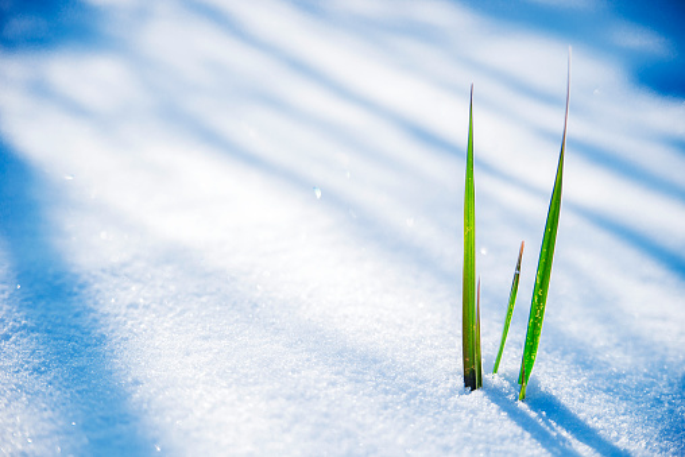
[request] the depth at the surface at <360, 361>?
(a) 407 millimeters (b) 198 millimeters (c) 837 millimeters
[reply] (b)
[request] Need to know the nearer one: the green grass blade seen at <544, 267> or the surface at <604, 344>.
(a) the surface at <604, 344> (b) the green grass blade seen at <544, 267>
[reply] (b)
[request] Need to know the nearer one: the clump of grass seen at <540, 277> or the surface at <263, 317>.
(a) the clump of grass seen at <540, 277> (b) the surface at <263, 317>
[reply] (a)
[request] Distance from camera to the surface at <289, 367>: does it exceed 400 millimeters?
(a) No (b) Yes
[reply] (a)
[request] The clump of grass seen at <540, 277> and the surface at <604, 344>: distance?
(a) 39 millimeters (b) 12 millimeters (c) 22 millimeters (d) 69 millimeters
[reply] (d)
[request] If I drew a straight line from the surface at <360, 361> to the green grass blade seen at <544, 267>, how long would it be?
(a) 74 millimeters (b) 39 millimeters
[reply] (a)
